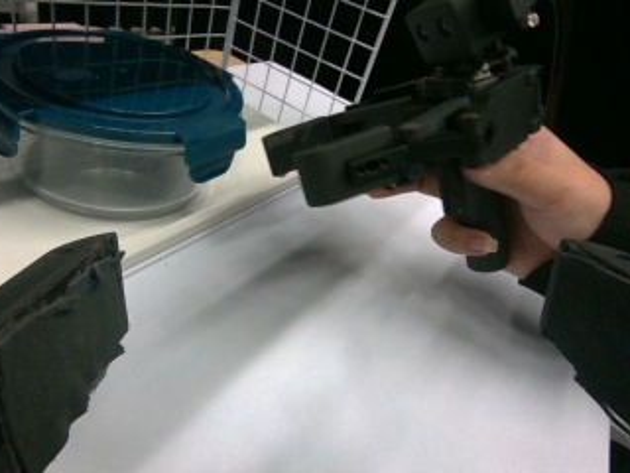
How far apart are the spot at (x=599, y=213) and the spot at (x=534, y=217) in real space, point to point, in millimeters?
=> 32 millimeters.
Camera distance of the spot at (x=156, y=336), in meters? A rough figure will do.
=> 0.21 meters.
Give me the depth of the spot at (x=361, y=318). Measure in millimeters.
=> 272 millimeters.
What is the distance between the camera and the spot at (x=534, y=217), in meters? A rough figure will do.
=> 0.24 meters.
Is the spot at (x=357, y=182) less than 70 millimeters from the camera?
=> No.
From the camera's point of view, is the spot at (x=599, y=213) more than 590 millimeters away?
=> No.
